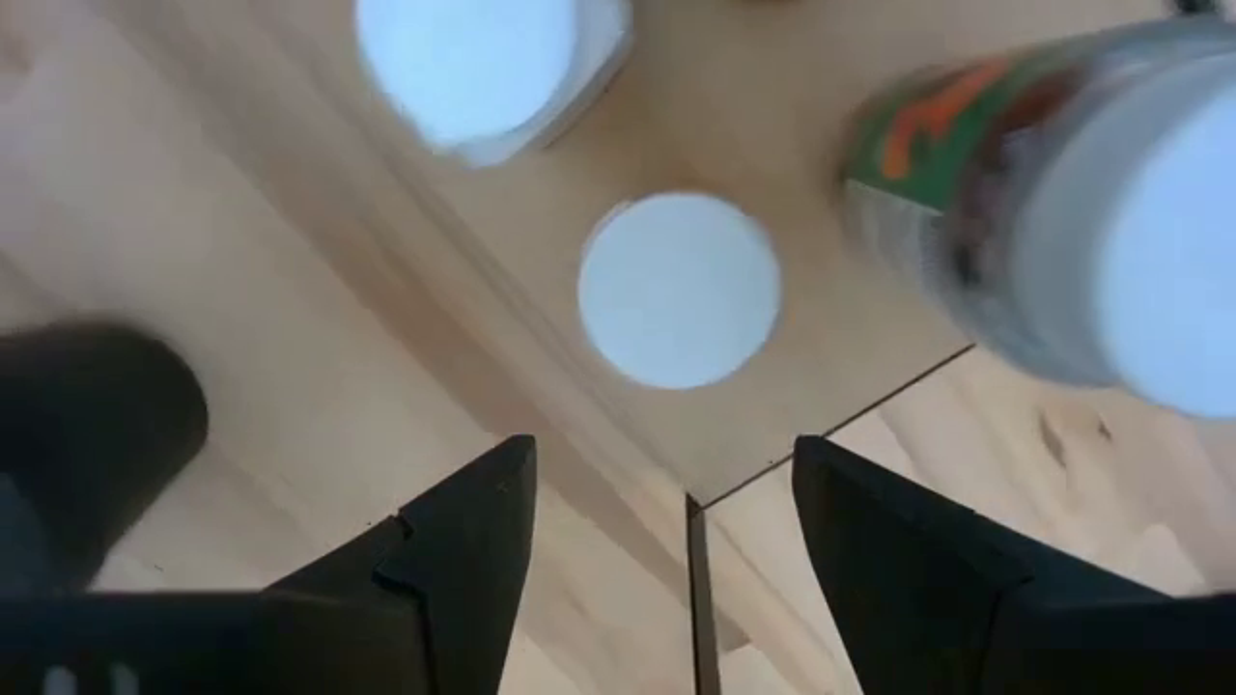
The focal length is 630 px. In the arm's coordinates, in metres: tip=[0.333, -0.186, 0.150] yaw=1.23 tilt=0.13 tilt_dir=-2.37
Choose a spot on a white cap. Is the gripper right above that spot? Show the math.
White cap: at (680, 273)
Going straight down, the gripper lands at: (679, 375)
Gap right in the picture ≈ -0.001 m
Gap up in the picture ≈ 0.024 m
Picture right, in the arm's axes = (cos(yaw), sin(yaw)) = (cos(1.23), sin(1.23)) = (0.334, 0.942)
Picture up, in the arm's axes = (-sin(yaw), cos(yaw)) = (-0.942, 0.334)
Move = gap right × picture right + gap up × picture up = -0.001 × (0.334, 0.942) + 0.024 × (-0.942, 0.334) = (-0.023, 0.007) m
Goal = tip + move = (0.333, -0.186) + (-0.023, 0.007) = (0.310, -0.179) m
Length of the move = √((-0.023)² + 0.007²) = 0.024 m
Lined up (within 0.02 m)? 0.024 ≥ 0.02, so no
